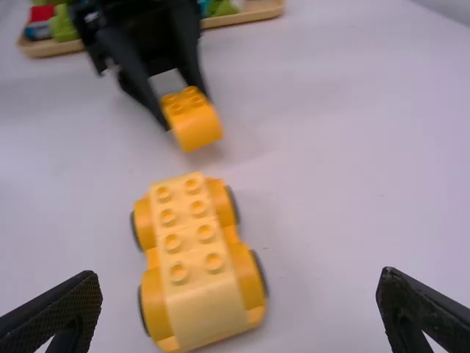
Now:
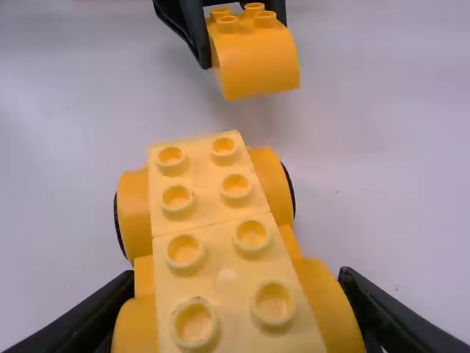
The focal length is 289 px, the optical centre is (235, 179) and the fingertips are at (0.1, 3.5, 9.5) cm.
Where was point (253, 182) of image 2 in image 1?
[208, 204]
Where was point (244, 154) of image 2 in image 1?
[203, 187]
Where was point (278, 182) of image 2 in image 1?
[224, 202]
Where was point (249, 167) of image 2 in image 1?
[206, 194]
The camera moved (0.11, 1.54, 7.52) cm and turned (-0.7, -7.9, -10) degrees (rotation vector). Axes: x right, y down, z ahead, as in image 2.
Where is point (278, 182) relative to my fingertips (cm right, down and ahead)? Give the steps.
In image 1: (224, 202)
Lens distortion: small
With the camera's turn undone = (224, 202) rotated by (0.7, 7.9, 10) degrees = (260, 200)
Disparity in x = 260 - 278 = -18 px
Pixels from centre = 260 - 235 = 25 px
Depth = (focal length × move right - pixels from centre × move ahead) / disparity = (289 × 0.11 - 25 × 7.52) / (-18) = (31.79 - 188) / (-18) = -156.21 / (-18) = 8.7 cm
Right of the camera = (x - centre x) × depth / focal length = (278 - 235) × 8.7 / 289 = 1.3 cm
Down from the camera = (y - centre y) × depth / focal length = (182 - 179) × 8.7 / 289 = 0.1 cm
Offset = (right, down, depth) - fingertips = (1.3, 0.1, 8.7) - (0.1, 3.5, 9.5) = (1.2, -3.4, -0.8) cm
Would closing now pinch that exact spot? no
